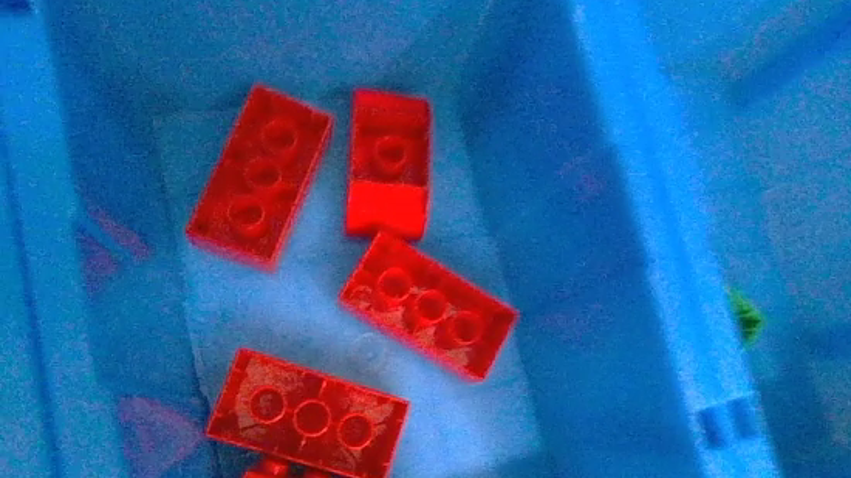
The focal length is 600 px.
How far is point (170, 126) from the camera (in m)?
0.23
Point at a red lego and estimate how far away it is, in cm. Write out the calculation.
Pixel: (242, 220)
Edge pixels: (227, 256), (293, 99)
Apparent span = sqrt((293 - 227)^2 + (256 - 99)^2) = 170 px
Physical span ≈ 6.5 cm
Distance from the camera = focal length * physical span / apparent span = 600 * 6.5 / 170 = 22.9 cm
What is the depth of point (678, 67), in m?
0.31
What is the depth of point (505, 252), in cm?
25.7
